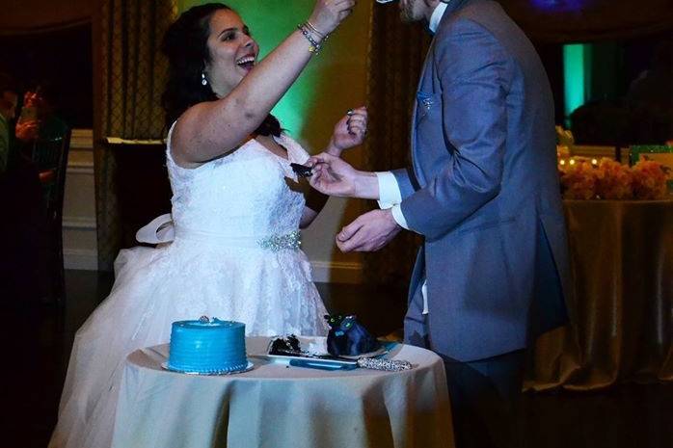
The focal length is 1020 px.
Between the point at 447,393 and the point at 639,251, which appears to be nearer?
the point at 447,393

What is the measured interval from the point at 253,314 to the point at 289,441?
39.9 inches

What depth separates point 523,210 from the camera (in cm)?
203

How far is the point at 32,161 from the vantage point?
247 inches

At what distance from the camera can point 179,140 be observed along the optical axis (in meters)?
2.75

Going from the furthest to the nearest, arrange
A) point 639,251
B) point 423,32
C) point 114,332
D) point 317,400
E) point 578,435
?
point 423,32
point 639,251
point 578,435
point 114,332
point 317,400

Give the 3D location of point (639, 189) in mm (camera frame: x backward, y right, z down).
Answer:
(-4715, 1402, -161)

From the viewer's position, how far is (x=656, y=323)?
4688 millimetres

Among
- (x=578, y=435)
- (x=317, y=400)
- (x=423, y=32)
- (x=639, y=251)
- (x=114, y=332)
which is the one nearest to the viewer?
(x=317, y=400)

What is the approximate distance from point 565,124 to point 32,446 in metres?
5.49

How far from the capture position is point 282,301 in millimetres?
2844

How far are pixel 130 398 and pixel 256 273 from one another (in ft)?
3.31

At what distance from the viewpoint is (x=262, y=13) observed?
8344 millimetres

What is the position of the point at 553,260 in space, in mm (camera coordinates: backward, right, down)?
(-2084, 444, 75)

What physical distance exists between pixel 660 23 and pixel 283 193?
5.19 metres

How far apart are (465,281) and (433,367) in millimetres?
200

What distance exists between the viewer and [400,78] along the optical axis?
790cm

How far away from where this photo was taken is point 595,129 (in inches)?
309

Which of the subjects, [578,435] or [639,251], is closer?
[578,435]

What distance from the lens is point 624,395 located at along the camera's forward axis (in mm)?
4484

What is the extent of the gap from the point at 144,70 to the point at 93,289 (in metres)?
2.01

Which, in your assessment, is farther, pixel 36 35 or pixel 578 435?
pixel 36 35

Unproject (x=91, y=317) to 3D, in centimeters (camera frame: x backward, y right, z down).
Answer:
(-303, -73, 28)
